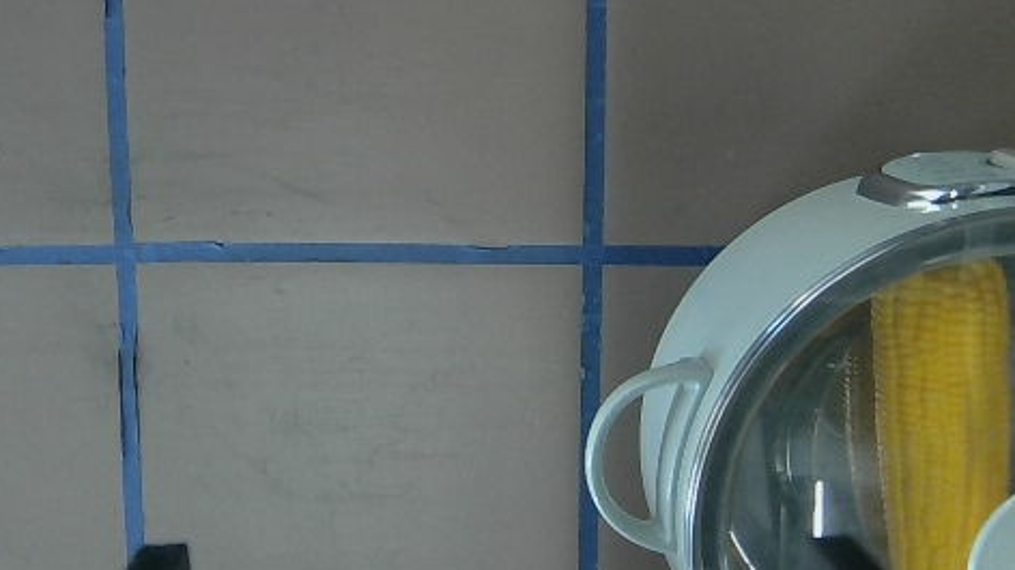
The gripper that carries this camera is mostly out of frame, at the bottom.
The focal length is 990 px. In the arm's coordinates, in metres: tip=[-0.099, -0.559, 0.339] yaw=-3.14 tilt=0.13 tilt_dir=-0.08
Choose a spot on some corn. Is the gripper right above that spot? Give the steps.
Corn: at (942, 321)
Spot straight below the gripper: (520, 256)
Gap right in the image ≈ 0.163 m
Gap up in the image ≈ -0.010 m
Image right, in the arm's axes = (cos(yaw), sin(yaw)) = (cos(-3.14), sin(-3.14)) = (-1.000, -0.002)
Image up, in the arm's axes = (-sin(yaw), cos(yaw)) = (0.002, -1.000)
Move = gap right * image right + gap up * image up = 0.163 * (-1.000, -0.002) + (-0.010) * (0.002, -1.000) = (-0.163, 0.010) m
Goal = tip + move = (-0.099, -0.559) + (-0.163, 0.010) = (-0.262, -0.549) m
Distance to move = sqrt((-0.163)^2 + 0.010^2) = 0.163 m
Lined up (within 0.02 m)? 0.163 >= 0.02, so no
